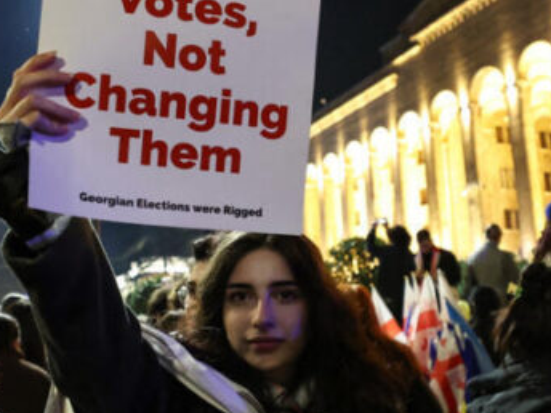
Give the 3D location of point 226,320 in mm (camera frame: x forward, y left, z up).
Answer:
(1986, 147, -340)

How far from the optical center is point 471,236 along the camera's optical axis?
116 feet

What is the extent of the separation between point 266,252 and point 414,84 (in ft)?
128

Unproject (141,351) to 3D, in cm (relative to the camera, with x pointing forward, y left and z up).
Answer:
(157, 32, -34)

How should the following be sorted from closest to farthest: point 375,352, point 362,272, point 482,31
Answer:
point 375,352, point 362,272, point 482,31

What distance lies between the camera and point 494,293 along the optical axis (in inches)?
297

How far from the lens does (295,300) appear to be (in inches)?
80.8

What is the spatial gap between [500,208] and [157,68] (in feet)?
118

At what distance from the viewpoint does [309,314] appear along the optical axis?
81.7 inches

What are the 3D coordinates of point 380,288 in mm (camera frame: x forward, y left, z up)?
(8625, -1304, -1051)

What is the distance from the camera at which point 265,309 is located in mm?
1955

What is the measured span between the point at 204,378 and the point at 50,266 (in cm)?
49

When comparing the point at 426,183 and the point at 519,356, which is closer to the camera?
the point at 519,356

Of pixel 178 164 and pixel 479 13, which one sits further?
pixel 479 13

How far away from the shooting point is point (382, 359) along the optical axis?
212cm

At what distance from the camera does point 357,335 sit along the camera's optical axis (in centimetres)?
208

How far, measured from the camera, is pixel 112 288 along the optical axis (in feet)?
4.96

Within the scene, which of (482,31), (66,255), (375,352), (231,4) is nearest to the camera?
(66,255)

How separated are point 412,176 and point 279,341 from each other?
40689mm

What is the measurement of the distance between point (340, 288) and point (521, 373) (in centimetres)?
82

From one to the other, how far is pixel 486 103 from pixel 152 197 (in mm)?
38049

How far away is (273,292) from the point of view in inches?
79.2

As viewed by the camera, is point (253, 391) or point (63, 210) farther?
point (253, 391)
